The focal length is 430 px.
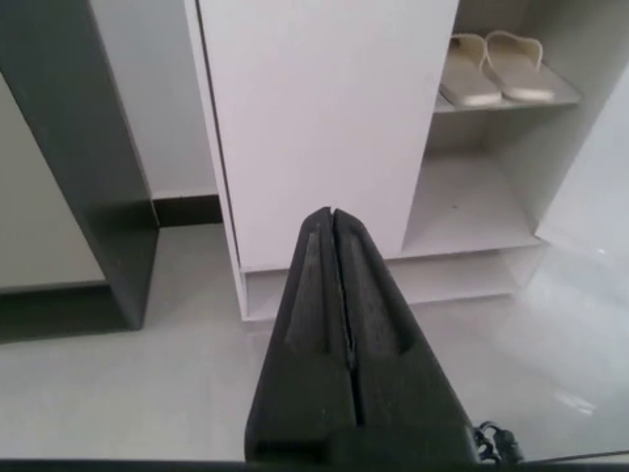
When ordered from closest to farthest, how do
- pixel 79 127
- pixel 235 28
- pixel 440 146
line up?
pixel 235 28
pixel 79 127
pixel 440 146

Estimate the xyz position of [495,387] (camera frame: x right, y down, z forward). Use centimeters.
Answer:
(28.8, 24.1, 68.3)

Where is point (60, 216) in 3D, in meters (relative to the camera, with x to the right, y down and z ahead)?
(-0.324, -0.024, 0.529)

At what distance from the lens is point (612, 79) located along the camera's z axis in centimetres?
53.3

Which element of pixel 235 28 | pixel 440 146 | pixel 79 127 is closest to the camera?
pixel 235 28

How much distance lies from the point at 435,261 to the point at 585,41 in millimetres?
400

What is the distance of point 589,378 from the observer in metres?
0.699

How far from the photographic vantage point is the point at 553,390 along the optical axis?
0.683m

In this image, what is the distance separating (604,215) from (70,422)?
85.4 centimetres

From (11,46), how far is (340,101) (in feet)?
1.099

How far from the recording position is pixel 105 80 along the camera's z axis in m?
0.660

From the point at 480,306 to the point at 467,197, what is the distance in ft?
0.650

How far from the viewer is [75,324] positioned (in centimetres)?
68.6

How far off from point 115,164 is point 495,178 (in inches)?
26.05

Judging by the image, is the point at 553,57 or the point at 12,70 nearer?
the point at 12,70

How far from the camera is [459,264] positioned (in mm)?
797

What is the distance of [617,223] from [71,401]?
0.860m

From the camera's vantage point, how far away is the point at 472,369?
70.2 cm

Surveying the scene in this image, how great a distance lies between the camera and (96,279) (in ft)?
2.015

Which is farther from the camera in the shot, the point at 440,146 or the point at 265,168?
the point at 440,146

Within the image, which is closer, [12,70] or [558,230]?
[12,70]

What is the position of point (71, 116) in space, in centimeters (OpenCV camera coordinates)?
(-30.9, -15.2, 52.9)

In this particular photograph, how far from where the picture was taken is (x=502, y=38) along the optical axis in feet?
2.067
